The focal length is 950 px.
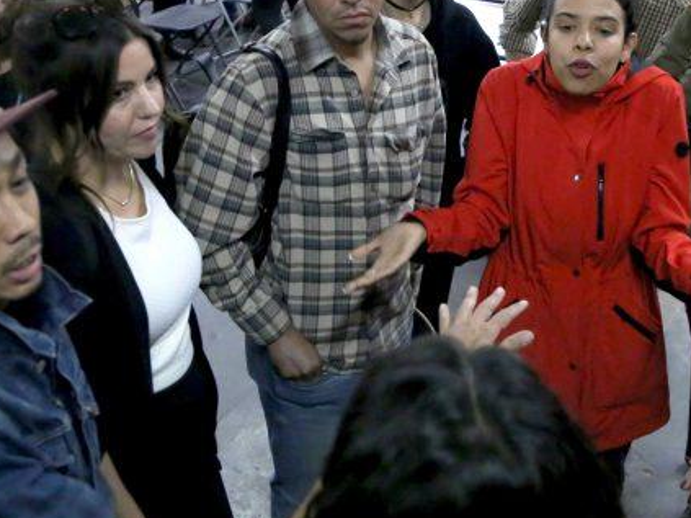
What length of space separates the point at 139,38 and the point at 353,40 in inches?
17.4

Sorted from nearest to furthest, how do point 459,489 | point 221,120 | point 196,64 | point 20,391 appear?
1. point 459,489
2. point 20,391
3. point 221,120
4. point 196,64

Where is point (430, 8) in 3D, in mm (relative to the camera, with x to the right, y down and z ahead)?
(262, -773, 2907)

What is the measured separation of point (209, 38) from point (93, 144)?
4921 mm

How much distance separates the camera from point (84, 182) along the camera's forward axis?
1.91 m

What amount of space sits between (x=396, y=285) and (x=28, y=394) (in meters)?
1.01

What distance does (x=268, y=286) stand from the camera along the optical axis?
7.00 ft

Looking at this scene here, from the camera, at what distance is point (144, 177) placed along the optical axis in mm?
2101

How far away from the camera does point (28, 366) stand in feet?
4.70

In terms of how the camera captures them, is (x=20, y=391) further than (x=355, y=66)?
No

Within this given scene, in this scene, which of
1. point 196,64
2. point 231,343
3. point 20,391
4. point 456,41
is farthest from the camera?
point 196,64

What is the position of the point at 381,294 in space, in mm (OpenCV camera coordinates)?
(86, 82, 2206)

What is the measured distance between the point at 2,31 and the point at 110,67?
0.39 metres

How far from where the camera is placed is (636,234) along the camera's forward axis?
2119 mm

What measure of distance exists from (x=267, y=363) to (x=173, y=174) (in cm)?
48

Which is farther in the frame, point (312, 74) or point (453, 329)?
point (312, 74)

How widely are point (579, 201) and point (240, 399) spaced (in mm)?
1721

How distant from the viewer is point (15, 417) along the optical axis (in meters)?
1.36

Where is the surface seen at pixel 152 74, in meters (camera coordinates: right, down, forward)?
(-0.40, -0.39, 2.06)

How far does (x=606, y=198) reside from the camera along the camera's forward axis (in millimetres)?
2083

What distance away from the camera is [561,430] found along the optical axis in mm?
971

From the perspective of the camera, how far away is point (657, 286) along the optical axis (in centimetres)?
223

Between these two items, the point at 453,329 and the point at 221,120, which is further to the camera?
the point at 221,120
